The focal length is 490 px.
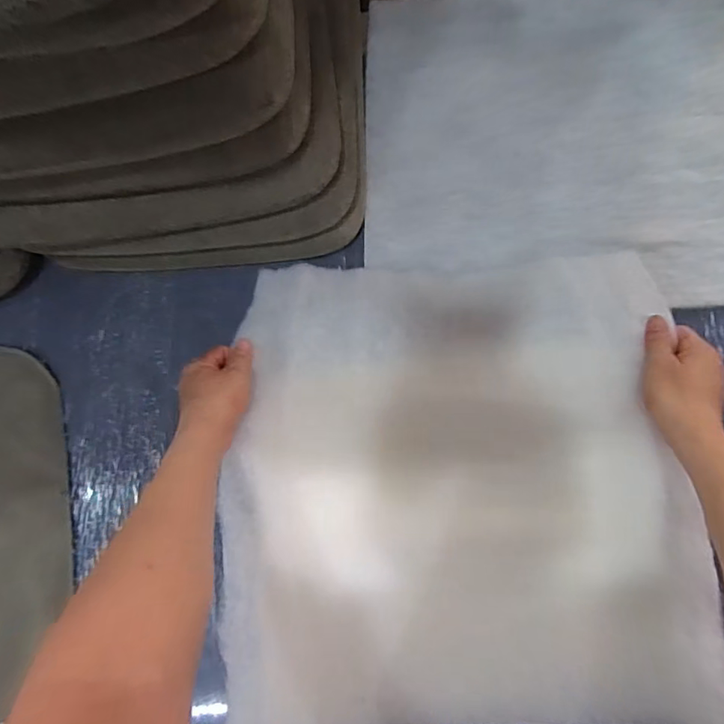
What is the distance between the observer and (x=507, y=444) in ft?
1.711

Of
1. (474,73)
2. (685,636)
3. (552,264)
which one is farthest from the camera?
(474,73)

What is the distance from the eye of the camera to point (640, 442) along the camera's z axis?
1.633 ft

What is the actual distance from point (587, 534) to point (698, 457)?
13.5 centimetres

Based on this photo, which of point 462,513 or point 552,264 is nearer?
point 462,513

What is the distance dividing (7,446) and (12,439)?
1.1cm

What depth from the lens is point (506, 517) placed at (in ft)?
1.677

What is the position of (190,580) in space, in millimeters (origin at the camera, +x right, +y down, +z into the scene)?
(-134, 174, 394)

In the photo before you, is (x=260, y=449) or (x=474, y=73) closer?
(x=260, y=449)

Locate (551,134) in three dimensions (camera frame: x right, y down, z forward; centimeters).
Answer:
(25.6, -30.5, 64.2)

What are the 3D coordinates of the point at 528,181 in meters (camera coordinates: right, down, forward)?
(0.221, -0.237, 0.632)

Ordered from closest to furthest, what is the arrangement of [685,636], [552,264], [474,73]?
1. [685,636]
2. [552,264]
3. [474,73]

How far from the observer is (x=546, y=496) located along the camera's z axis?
0.499m

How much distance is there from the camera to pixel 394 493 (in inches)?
21.34

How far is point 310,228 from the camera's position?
0.580 meters

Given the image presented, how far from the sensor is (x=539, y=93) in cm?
65.3

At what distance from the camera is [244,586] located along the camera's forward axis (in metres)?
0.540

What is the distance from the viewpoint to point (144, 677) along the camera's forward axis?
306 mm

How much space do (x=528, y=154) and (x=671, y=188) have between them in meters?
0.184

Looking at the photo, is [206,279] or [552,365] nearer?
[552,365]

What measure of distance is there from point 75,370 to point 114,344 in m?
0.060

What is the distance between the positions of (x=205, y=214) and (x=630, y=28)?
629 mm

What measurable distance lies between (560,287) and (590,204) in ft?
0.460
